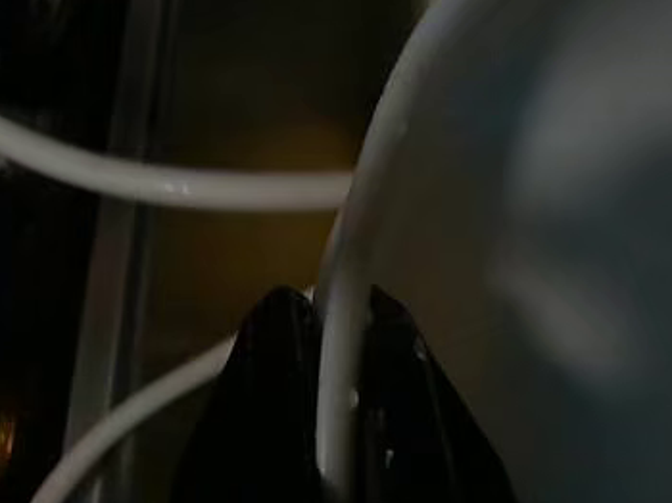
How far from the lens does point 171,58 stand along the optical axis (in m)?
0.390

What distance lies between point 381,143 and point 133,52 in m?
0.325

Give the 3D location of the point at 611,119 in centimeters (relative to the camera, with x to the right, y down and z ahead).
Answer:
(4.4, -2.2, 13.0)

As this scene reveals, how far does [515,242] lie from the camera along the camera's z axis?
0.133m

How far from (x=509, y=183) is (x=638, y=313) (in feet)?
0.119

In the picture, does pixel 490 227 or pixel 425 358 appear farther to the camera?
pixel 490 227

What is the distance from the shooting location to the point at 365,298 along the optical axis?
0.086 m

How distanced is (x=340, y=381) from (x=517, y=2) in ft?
0.179

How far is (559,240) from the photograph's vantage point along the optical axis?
136 mm

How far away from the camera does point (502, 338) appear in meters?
0.134

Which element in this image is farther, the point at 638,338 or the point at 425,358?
the point at 638,338

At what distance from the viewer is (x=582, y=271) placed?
13.8cm

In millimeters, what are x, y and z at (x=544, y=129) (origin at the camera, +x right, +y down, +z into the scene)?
(33, -20, 126)

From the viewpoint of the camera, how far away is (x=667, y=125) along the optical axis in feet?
0.434

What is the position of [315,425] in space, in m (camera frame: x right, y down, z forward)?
(-0.002, 0.017, 0.078)

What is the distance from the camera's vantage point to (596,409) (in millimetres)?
142

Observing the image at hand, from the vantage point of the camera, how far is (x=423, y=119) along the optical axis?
0.296ft

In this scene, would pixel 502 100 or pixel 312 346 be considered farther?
pixel 502 100

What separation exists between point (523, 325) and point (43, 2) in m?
0.377

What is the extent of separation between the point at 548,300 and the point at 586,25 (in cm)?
4.7

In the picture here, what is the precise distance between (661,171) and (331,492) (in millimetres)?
89
